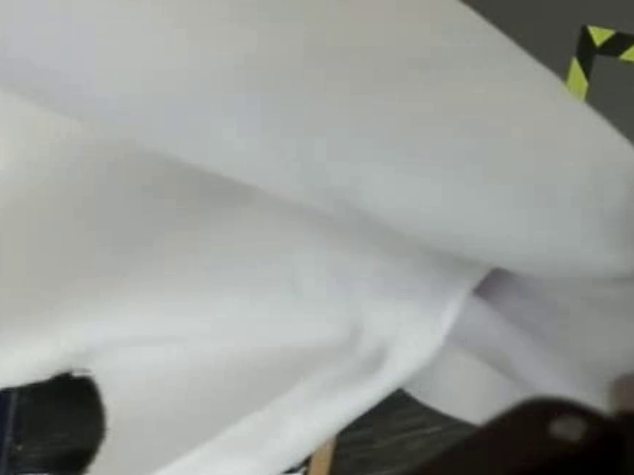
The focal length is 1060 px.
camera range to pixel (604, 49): 1.82 m
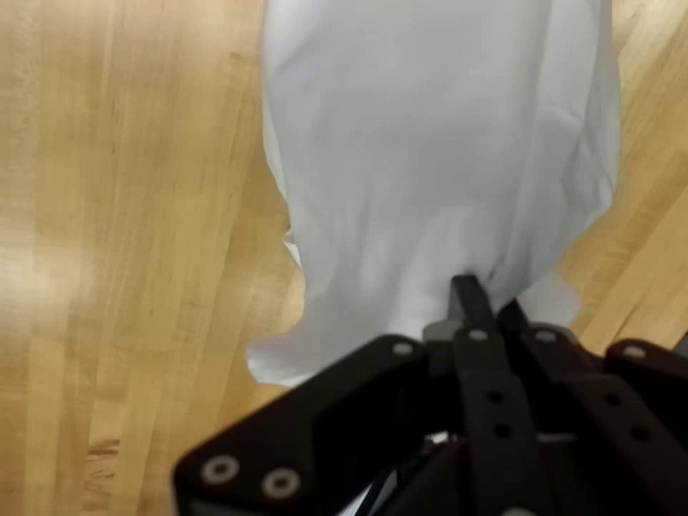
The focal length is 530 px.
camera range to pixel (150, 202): 0.38 m
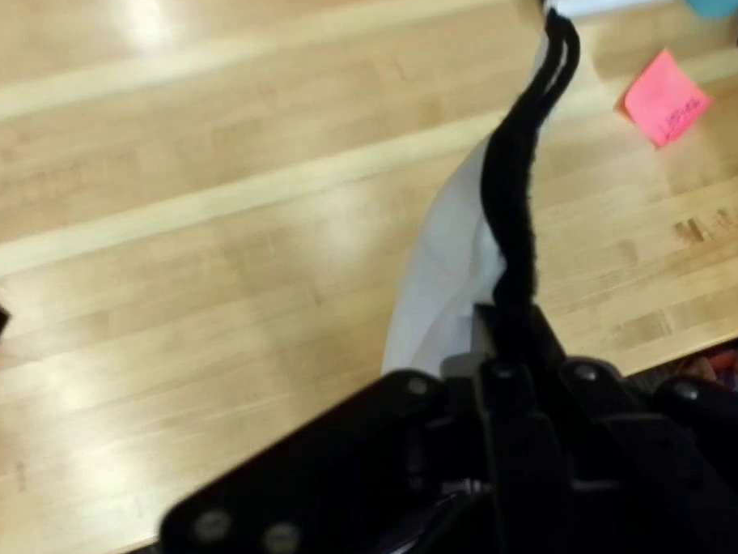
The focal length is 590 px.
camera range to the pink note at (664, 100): 0.59 m
